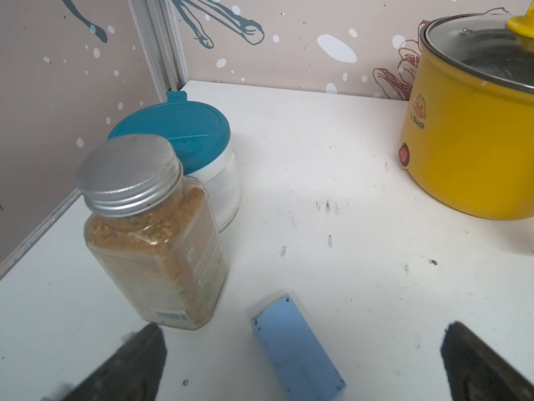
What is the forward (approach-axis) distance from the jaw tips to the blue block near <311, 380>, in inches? approximately 1.1 inches
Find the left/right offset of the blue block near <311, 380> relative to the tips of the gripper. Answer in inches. right 0.2 inches
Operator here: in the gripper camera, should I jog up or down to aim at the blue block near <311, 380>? down
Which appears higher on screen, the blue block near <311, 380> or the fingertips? the fingertips
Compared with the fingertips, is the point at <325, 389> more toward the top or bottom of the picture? bottom
